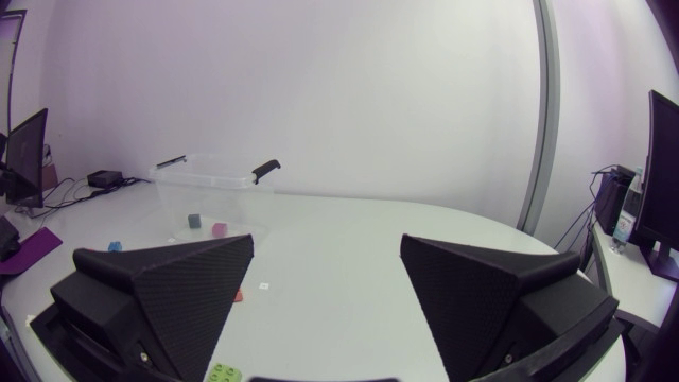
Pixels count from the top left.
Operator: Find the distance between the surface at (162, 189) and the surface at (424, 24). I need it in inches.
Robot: ~34.8 inches
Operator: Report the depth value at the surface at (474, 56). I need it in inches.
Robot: ~25.2 inches
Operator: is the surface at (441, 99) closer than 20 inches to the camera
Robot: no
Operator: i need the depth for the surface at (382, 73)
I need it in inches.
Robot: ~27.5 inches
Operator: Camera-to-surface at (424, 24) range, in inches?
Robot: ~24.7 inches
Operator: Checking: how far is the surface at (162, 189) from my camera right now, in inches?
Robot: ~17.8 inches
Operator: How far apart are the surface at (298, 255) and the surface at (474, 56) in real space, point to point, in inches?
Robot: ~32.3 inches
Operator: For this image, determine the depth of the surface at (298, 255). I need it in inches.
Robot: ~19.2 inches
